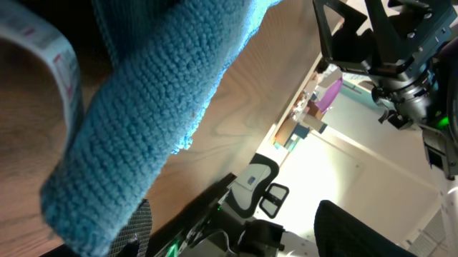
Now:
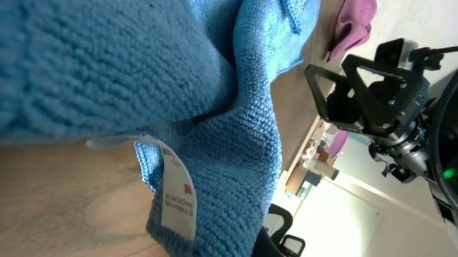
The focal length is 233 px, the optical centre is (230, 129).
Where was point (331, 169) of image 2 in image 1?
[320, 123]
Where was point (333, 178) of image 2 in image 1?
[320, 132]
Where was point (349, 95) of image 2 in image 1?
[358, 32]
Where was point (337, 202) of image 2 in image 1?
[321, 155]
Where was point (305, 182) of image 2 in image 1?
[294, 134]
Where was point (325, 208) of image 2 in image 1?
[309, 160]
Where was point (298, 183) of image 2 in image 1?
[287, 135]
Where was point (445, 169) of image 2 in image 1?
[443, 116]
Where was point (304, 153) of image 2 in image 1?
[295, 106]
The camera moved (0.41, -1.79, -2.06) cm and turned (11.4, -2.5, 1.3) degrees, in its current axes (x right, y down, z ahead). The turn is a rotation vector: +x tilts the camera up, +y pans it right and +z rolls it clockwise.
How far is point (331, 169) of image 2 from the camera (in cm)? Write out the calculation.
In image 1: (320, 123)
Lens distortion: small
With the camera's turn undone = (320, 123) rotated by (-11.4, 2.5, -1.3) degrees = (334, 168)
Parallax in x = 334 - 331 = 3 px, too small to triangulate
Depth ≈ 180.7 cm
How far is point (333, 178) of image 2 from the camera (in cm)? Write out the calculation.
In image 1: (320, 132)
Lens distortion: small
With the camera's turn undone = (320, 132) rotated by (-11.4, 2.5, -1.3) degrees = (335, 177)
Parallax in x = 335 - 333 = 2 px, too small to triangulate
Depth ≈ 178.8 cm
